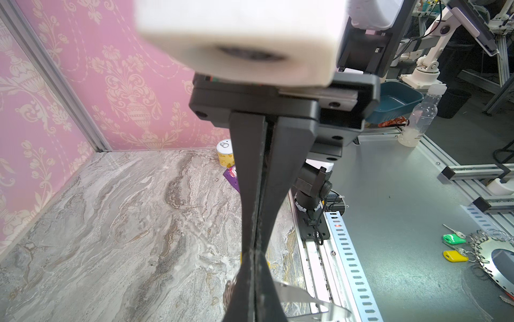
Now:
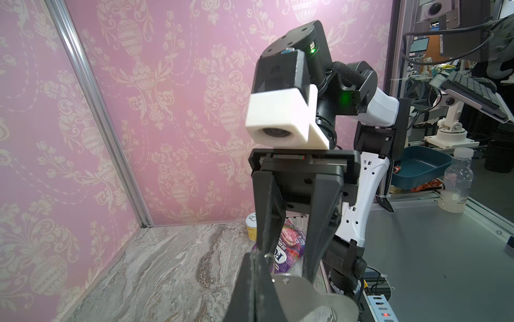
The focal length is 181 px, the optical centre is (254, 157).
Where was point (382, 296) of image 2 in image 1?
[337, 212]
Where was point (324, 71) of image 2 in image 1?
moved
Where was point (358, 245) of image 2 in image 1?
[327, 171]
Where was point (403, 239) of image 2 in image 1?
[363, 168]
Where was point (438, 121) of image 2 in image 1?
[419, 59]
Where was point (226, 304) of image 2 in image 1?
[197, 222]
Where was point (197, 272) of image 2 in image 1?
[166, 195]
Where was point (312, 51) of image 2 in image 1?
out of view
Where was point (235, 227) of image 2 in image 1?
[205, 153]
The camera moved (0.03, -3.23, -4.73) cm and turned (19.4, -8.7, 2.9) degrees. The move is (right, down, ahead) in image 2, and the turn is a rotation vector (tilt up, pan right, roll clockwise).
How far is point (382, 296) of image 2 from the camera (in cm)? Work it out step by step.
In image 1: (337, 212)
Lens distortion: small, but non-square pixels can throw off triangulation
Depth ≈ 42.8 cm
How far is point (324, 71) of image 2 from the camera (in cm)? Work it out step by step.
In image 1: it moved, so can't triangulate
Depth ≈ 20.4 cm
